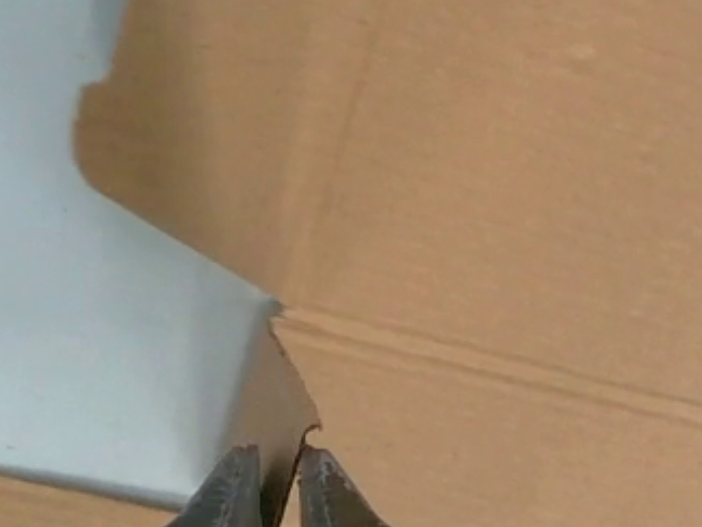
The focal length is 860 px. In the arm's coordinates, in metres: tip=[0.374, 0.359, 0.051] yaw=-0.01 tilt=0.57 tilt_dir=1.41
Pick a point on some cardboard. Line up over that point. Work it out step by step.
Cardboard: at (575, 137)
Going straight down, the gripper lands at: (285, 391)
Offset right in the image ≈ 0.057 m
Offset up in the image ≈ 0.048 m
Image right, in the arm's axes = (cos(yaw), sin(yaw)) = (cos(-0.01), sin(-0.01)) = (1.000, -0.010)
Image up, in the arm's axes = (-sin(yaw), cos(yaw)) = (0.010, 1.000)
Move = offset right × image right + offset up × image up = 0.057 × (1.000, -0.010) + 0.048 × (0.010, 1.000) = (0.057, 0.047) m
New position = tip + move = (0.374, 0.359) + (0.057, 0.047) = (0.431, 0.406) m
Distance to move = √(0.057² + 0.047²) = 0.074 m
Lined up before moving (within 0.02 m)? 0.074 ≥ 0.02, so no
